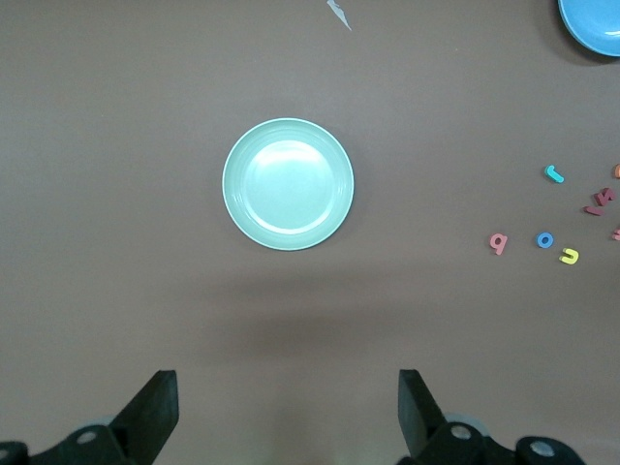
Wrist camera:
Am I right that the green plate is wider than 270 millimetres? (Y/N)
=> N.
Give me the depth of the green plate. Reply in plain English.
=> Depth: 585 millimetres.
